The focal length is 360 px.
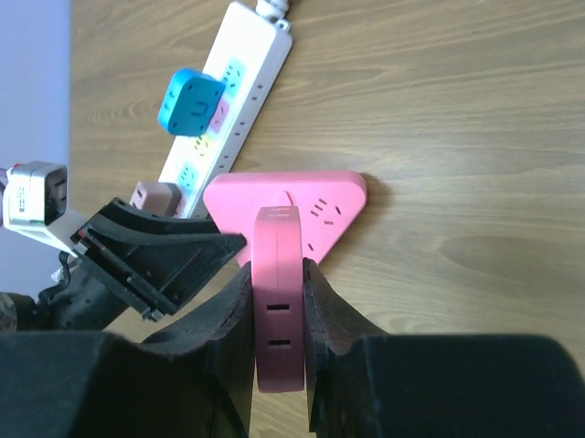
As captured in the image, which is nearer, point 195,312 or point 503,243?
point 195,312

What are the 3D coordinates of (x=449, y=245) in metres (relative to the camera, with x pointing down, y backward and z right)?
(0.018, -0.265, 0.114)

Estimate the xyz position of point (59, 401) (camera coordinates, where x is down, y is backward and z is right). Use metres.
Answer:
(0.016, -0.031, -0.020)

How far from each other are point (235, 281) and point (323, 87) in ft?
0.853

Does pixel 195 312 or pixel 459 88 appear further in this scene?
pixel 459 88

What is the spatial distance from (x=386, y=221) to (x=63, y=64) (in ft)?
2.533

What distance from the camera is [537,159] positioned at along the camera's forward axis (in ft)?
0.751

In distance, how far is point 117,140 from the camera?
1.912 ft

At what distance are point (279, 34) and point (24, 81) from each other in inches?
24.77

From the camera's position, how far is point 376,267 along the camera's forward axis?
303 mm

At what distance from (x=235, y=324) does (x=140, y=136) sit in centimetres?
52.4

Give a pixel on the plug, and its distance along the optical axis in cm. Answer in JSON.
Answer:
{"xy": [277, 310], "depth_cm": 11.6}

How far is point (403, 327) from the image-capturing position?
0.949ft

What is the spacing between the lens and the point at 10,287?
2.352 ft

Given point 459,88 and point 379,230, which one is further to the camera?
point 379,230

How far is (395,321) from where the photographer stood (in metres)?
0.294

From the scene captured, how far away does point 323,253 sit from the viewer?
0.307 metres

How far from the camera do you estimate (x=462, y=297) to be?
0.260 m
